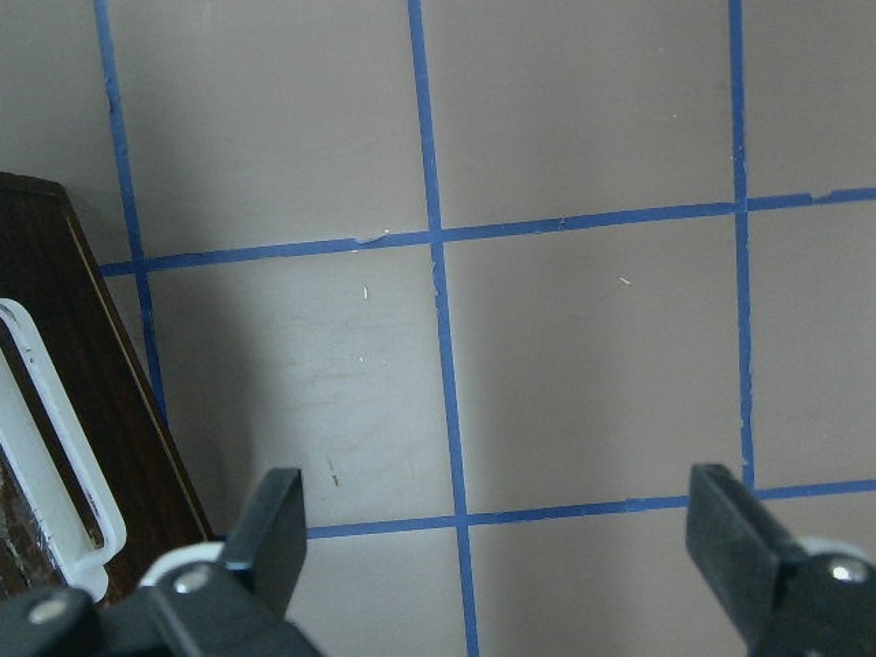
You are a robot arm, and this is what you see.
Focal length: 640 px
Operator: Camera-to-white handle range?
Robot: It's roughly 0.359 m from the lens.
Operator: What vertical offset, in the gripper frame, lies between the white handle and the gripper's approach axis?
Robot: Go 0.133 m down.
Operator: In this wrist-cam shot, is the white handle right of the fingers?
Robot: no
